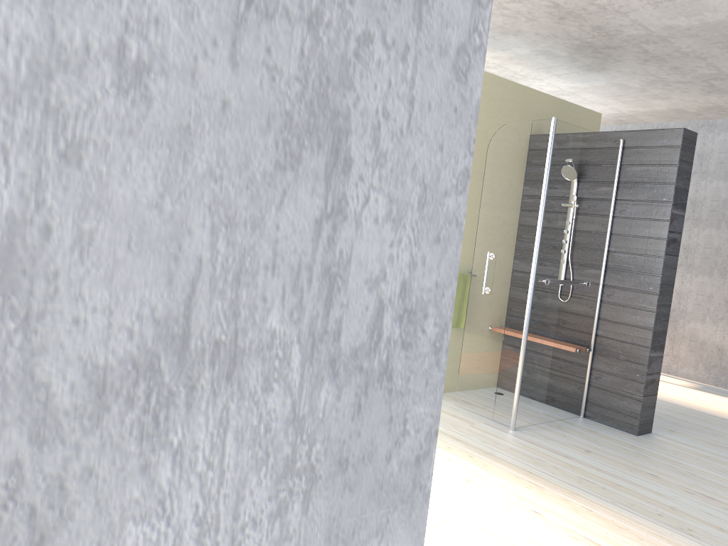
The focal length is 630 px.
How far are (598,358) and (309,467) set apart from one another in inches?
188

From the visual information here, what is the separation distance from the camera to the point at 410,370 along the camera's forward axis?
0.92 feet

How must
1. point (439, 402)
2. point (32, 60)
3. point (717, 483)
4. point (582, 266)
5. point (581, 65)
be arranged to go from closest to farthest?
point (32, 60) → point (439, 402) → point (717, 483) → point (582, 266) → point (581, 65)

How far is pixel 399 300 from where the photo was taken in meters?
0.27

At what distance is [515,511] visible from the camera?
296 centimetres

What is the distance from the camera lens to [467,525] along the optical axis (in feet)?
9.08

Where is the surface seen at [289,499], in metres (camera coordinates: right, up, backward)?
(-0.03, -0.09, -0.25)

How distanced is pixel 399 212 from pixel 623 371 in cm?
469

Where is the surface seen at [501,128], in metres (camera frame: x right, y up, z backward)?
(0.96, 1.01, -4.39)

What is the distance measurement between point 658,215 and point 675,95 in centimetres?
213

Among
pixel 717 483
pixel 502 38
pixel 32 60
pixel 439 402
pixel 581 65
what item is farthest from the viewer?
pixel 581 65

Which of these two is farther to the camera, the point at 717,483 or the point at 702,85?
the point at 702,85

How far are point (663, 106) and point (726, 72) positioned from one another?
138 cm

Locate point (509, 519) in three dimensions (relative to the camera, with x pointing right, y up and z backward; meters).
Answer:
(0.66, -1.12, -2.87)

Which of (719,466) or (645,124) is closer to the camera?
(719,466)

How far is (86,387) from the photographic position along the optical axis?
19 centimetres

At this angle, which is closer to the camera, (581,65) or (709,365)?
(581,65)

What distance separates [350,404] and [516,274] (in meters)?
4.10

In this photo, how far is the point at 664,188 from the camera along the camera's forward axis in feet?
14.2

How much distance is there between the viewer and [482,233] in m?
4.48

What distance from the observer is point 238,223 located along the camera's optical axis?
0.72 ft

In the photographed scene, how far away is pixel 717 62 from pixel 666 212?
1.38 m

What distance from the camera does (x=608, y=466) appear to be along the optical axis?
373 cm
